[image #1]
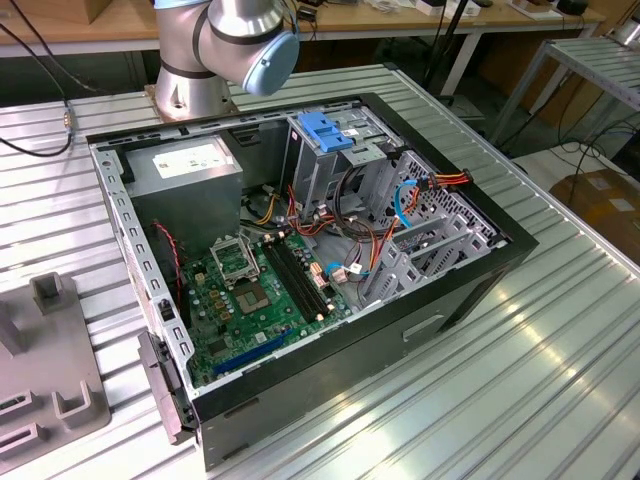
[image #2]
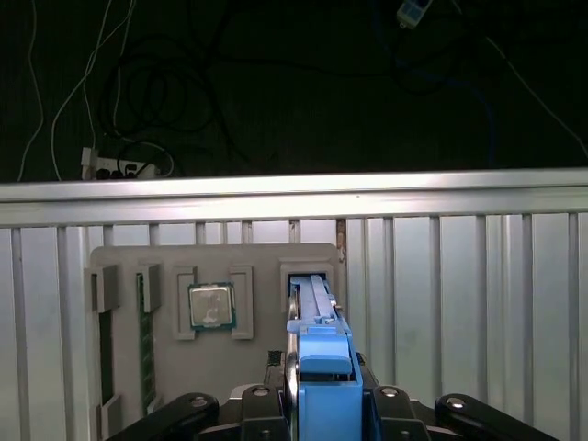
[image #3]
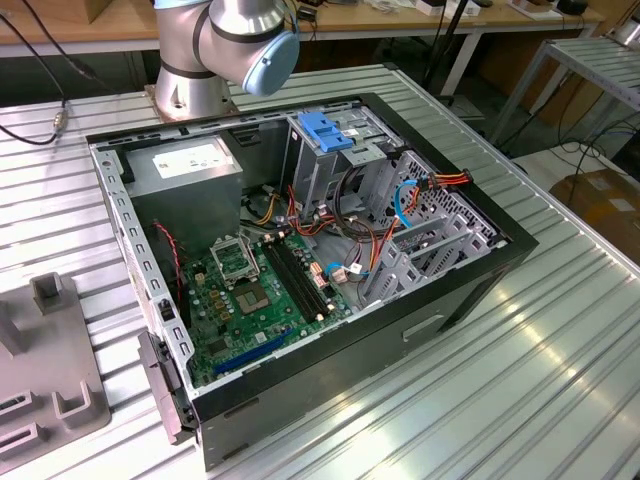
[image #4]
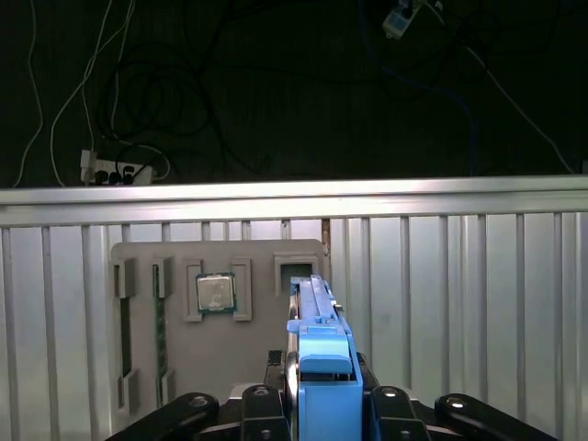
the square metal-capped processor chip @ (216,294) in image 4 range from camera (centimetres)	34.2
